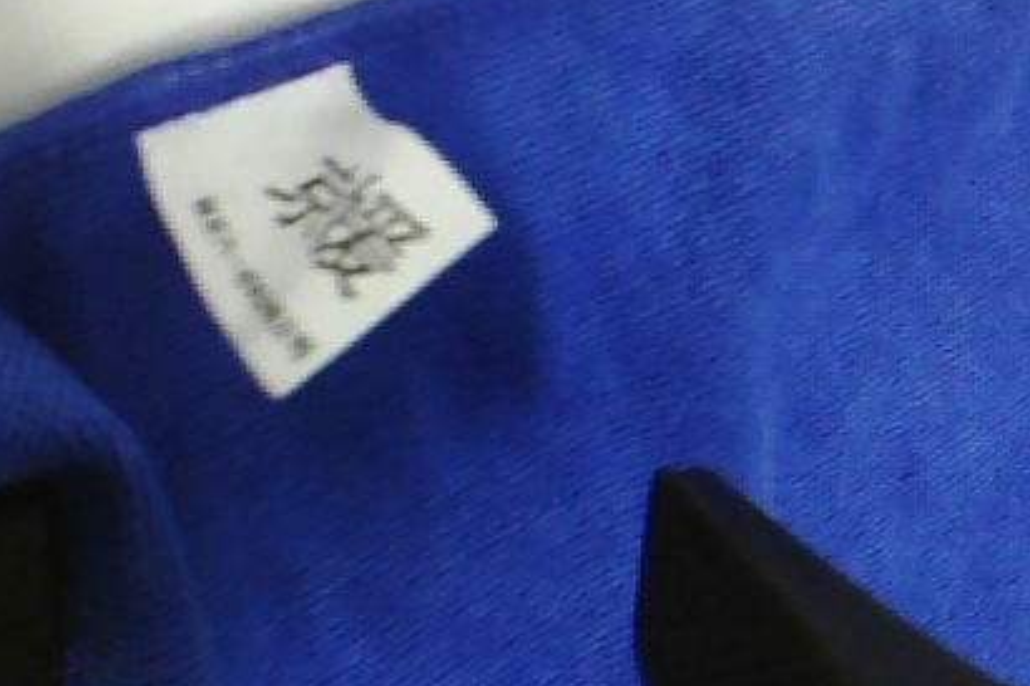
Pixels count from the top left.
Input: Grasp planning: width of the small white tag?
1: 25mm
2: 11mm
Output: 1
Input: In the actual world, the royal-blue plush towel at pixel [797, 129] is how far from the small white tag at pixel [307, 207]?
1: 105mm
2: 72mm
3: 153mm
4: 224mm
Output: 2
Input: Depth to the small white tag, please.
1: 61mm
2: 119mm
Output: 2
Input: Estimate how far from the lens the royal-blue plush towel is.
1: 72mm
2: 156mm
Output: 2
